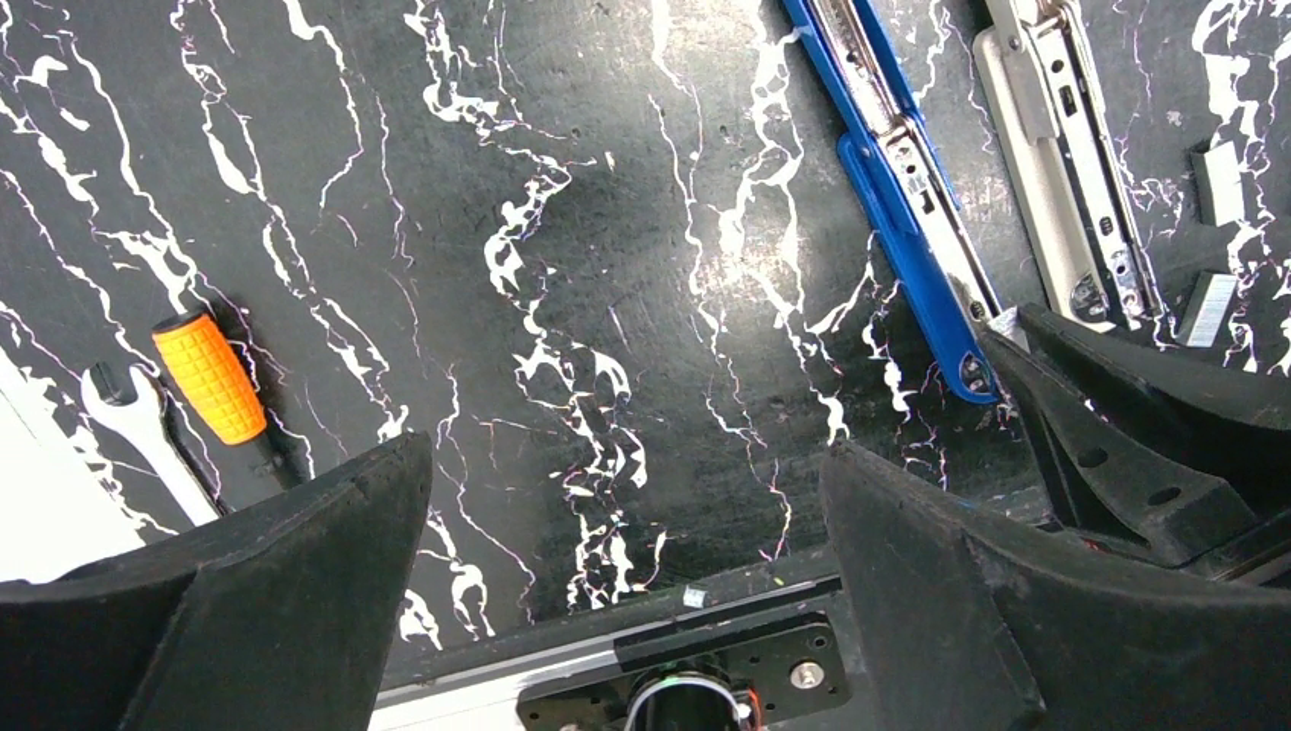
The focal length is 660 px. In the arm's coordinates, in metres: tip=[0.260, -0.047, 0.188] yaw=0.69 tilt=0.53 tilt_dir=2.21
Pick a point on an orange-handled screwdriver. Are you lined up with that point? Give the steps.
Orange-handled screwdriver: pixel (200, 357)
Spot straight below the gripper: (616, 284)
Error right in the image ≈ -0.190 m
Error up in the image ≈ -0.027 m
Image right, in the arm's axes = (cos(yaw), sin(yaw)) = (cos(0.69), sin(0.69)) = (0.771, 0.637)
Image up, in the arm's axes = (-sin(yaw), cos(yaw)) = (-0.637, 0.771)
Move = error right * image right + error up * image up = -0.190 * (0.771, 0.637) + (-0.027) * (-0.637, 0.771) = (-0.129, -0.142) m
New position = tip + move = (0.260, -0.047) + (-0.129, -0.142) = (0.131, -0.189) m
Length of the move = sqrt((-0.129)^2 + (-0.142)^2) = 0.192 m
Lined up (within 0.02 m)? 0.192 >= 0.02, so no
